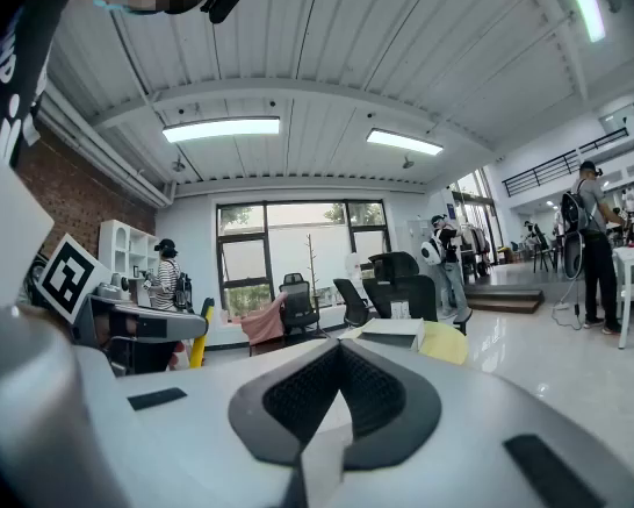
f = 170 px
The scene depth at the surface at (424, 176) is 3.35 m.
The scene depth at the surface at (487, 363) is 1.14 m.
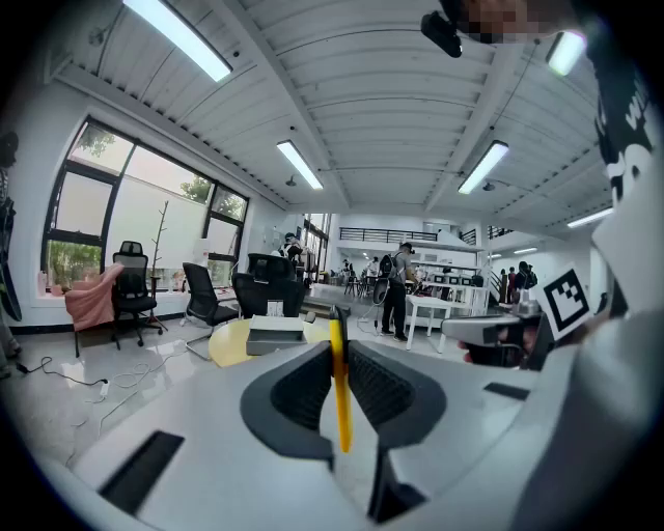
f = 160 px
The scene depth at the surface at (336, 120) is 1.54 m.
The scene depth at the surface at (335, 271) is 4.90 m.
